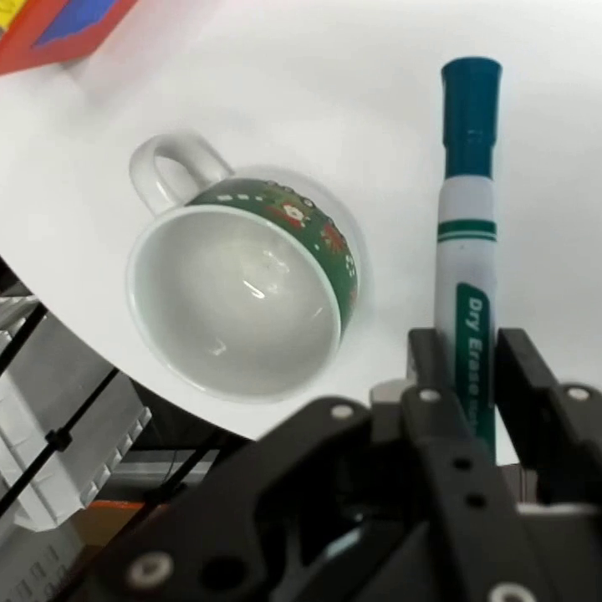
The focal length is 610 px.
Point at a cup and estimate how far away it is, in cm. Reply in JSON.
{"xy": [243, 270], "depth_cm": 40.8}
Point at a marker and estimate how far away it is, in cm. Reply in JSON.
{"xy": [470, 73], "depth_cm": 17.0}
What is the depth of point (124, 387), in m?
1.525
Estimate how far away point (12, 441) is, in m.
1.239
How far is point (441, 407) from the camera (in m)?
0.123
